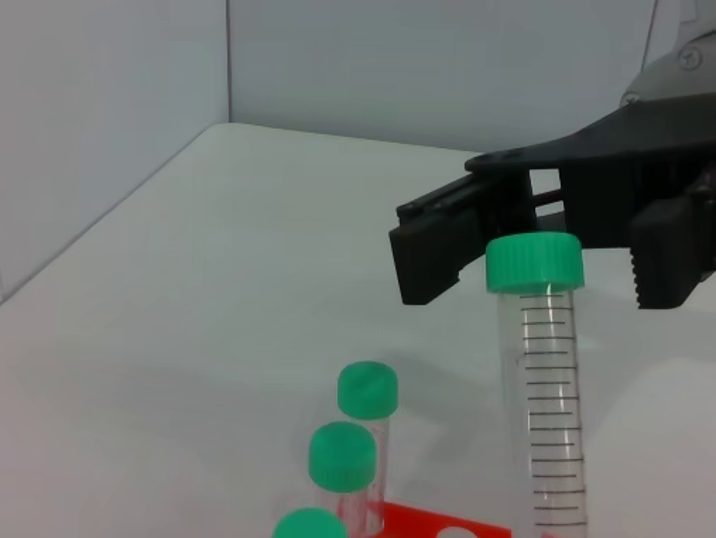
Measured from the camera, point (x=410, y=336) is 53.1 cm away.
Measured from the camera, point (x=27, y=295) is 53.3 cm away.
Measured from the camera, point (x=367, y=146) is 79.8 cm away.
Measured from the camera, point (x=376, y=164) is 76.3 cm away.
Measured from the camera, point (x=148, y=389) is 46.5 cm away.
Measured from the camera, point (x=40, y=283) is 54.7 cm away.
